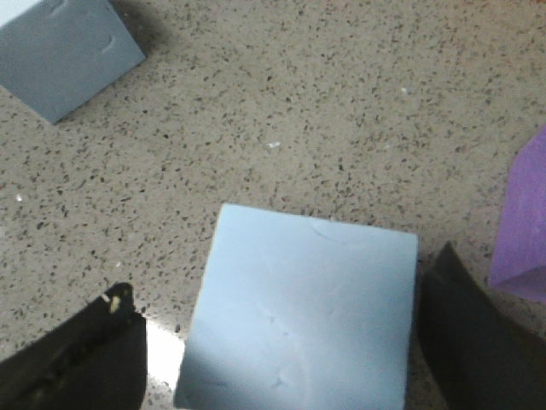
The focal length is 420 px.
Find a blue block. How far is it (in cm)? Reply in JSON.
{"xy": [302, 320], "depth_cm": 11.8}
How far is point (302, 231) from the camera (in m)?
0.13
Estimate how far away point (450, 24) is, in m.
0.21
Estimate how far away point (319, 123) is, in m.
0.20
